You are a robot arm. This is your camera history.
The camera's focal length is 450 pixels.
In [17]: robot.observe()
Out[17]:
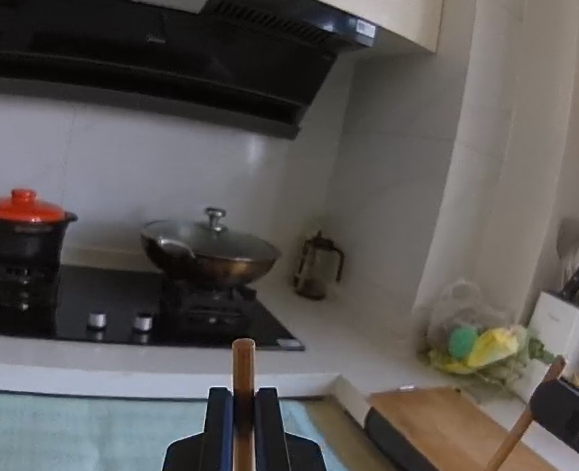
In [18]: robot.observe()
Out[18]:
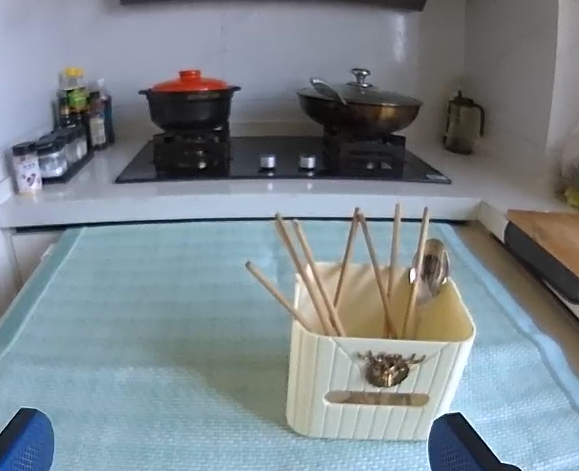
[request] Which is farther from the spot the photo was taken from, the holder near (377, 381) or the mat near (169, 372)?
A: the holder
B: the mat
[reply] B
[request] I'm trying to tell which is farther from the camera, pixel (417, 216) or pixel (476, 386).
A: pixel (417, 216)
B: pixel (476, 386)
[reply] A
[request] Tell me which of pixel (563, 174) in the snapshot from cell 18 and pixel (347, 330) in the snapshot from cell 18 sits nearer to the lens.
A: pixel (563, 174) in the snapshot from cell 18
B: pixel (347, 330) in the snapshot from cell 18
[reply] B
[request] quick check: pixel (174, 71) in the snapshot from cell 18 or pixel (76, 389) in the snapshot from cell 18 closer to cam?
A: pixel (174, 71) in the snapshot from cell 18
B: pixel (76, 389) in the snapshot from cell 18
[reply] B
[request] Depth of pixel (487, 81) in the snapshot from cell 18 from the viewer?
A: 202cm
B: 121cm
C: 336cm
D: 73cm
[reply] B
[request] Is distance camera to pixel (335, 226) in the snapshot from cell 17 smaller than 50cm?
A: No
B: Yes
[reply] A
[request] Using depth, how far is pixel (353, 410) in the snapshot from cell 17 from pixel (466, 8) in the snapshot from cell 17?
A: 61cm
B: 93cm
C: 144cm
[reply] B
